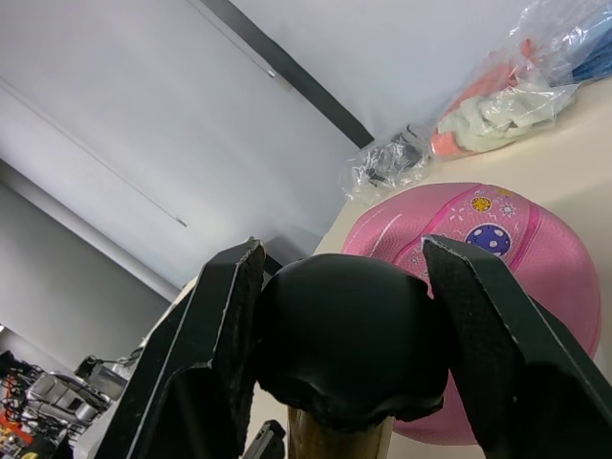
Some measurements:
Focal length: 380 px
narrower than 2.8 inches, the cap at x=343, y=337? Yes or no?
yes

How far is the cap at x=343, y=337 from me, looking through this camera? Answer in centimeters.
7 centimeters

